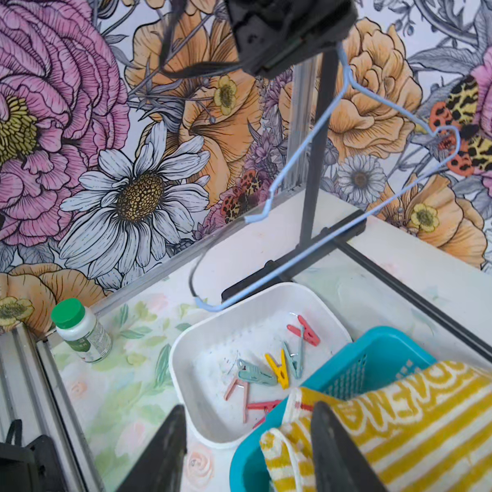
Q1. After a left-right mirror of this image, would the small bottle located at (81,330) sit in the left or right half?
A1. right

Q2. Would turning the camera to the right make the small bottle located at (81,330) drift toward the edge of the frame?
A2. yes

